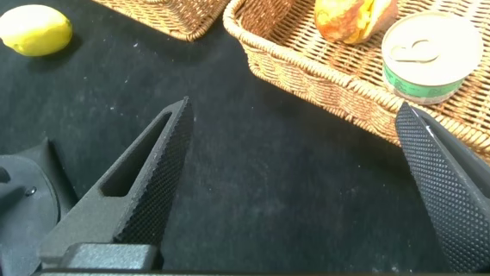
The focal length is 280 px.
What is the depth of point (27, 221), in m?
0.26
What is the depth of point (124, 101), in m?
0.33
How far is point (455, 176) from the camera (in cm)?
8.6
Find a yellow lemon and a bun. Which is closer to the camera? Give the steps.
Yellow lemon: pixel (34, 30), depth ≈ 36.7 cm
Bun: pixel (353, 0), depth ≈ 21.1 cm
Comparison: 21.1 < 36.7
Closer: bun
